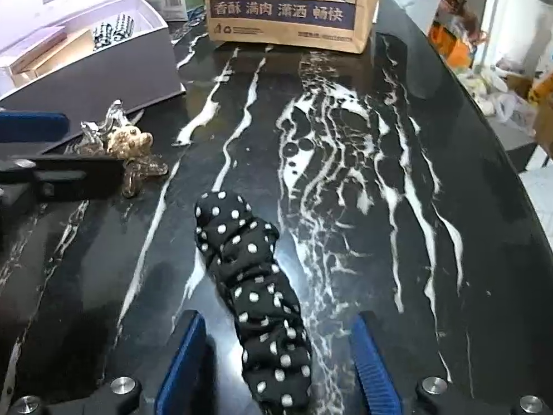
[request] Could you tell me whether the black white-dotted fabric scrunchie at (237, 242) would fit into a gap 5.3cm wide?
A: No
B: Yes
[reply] B
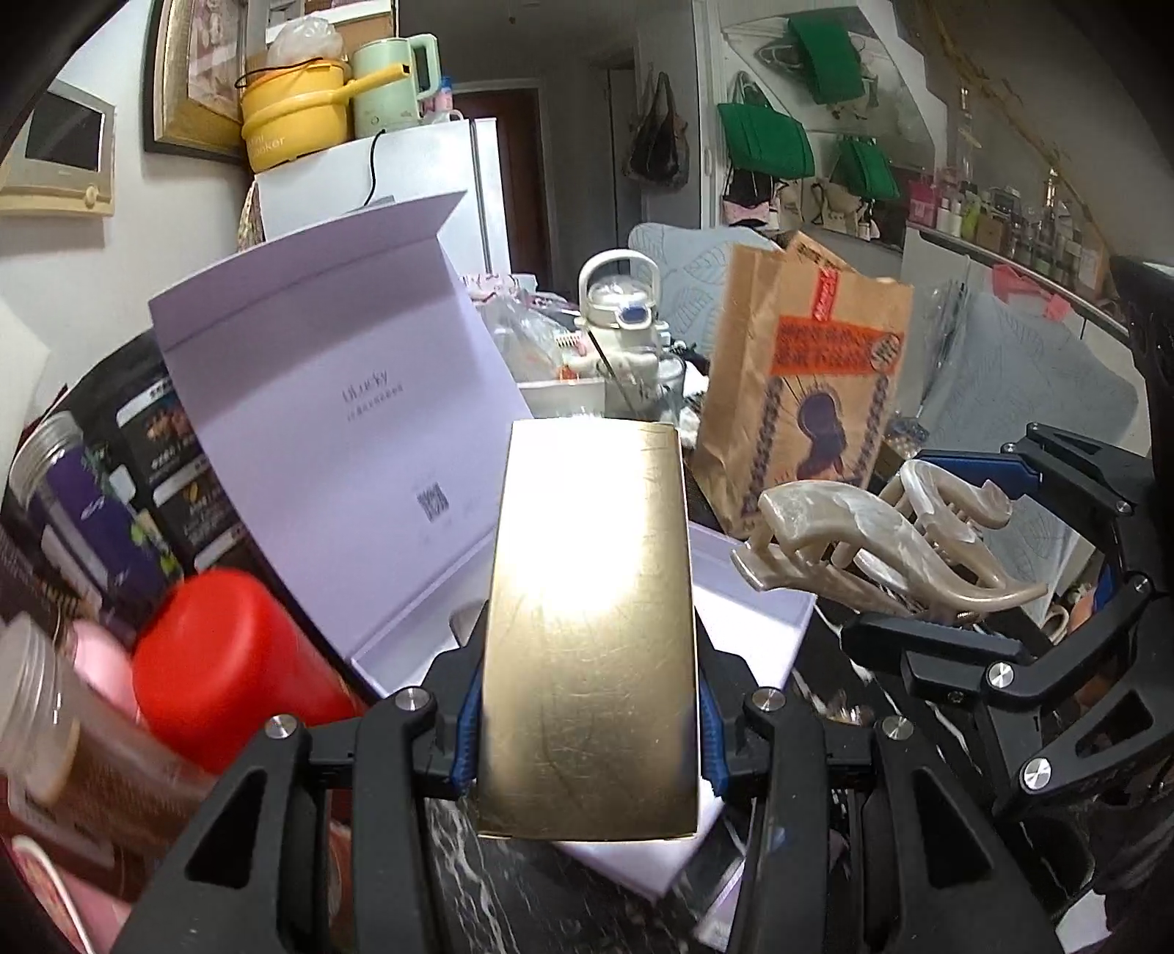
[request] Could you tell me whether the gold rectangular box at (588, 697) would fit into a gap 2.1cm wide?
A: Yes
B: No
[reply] B
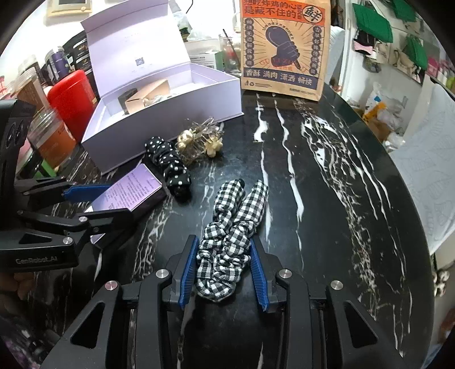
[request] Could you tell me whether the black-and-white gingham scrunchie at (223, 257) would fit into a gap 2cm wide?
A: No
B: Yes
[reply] A
